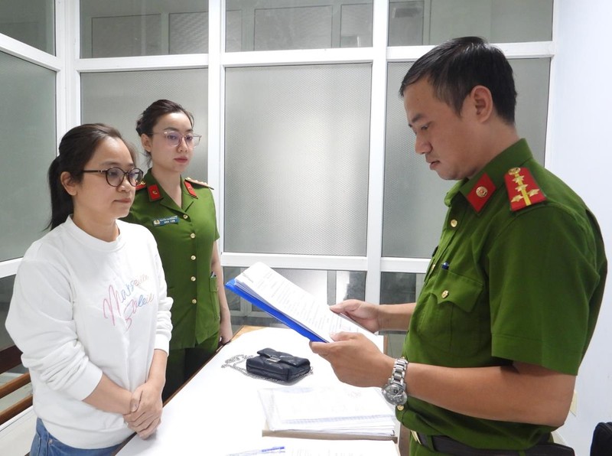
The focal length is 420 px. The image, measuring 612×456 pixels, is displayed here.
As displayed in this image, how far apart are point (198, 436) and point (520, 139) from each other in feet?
3.53

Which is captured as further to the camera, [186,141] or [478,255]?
[186,141]

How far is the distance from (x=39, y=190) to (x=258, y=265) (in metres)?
2.28

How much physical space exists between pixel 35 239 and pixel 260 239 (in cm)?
146

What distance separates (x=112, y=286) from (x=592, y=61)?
7.92ft

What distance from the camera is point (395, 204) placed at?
9.25 ft

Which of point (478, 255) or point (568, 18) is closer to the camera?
point (478, 255)

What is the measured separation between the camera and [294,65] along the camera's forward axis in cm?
282

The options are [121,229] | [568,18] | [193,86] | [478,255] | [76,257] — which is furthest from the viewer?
[193,86]

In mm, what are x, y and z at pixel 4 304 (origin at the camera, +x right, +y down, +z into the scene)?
(-1853, 469, 2588)

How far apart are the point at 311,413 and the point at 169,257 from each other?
956 millimetres

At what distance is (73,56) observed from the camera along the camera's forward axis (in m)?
2.97

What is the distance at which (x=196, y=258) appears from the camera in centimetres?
189

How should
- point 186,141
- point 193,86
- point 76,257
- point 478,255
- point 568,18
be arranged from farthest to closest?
1. point 193,86
2. point 568,18
3. point 186,141
4. point 76,257
5. point 478,255

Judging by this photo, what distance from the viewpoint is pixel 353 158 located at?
2.83 metres

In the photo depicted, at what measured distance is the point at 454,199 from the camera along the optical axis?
928 millimetres

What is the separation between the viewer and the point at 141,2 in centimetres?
291

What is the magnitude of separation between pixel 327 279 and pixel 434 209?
0.87m

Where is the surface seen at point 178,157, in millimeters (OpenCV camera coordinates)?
(-575, -316, 1896)

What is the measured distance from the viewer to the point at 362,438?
115 cm

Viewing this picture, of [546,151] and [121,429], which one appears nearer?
[121,429]

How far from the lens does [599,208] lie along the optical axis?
79.0 inches

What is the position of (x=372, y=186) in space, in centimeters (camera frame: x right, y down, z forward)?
(44, -28, 277)
